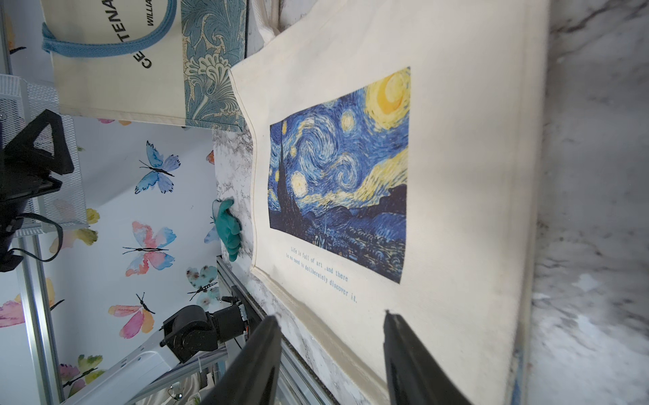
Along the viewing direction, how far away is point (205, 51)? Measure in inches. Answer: 13.8 inches
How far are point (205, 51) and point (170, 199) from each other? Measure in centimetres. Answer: 48.7 centimetres
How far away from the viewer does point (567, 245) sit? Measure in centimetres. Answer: 10.5 centimetres
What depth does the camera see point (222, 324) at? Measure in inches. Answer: 18.4 inches
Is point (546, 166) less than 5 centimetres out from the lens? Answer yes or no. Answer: no
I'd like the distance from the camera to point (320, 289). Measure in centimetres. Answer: 26.2 centimetres
